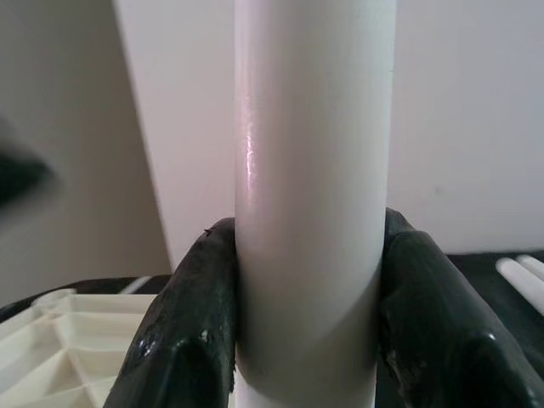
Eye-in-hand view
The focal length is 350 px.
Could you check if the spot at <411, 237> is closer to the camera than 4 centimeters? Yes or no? no
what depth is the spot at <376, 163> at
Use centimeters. 6.8 centimeters
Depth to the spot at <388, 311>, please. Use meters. 0.067 meters
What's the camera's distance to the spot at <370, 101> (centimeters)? 6.5 centimeters
